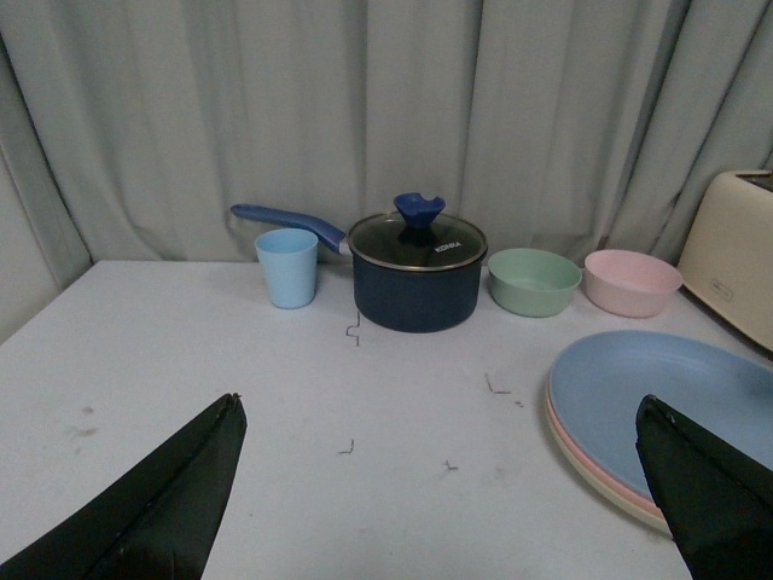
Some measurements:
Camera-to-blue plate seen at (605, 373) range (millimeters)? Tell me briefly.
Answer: Maybe 492 millimeters.
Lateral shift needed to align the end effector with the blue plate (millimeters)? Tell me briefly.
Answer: From here, 217 millimeters to the right.
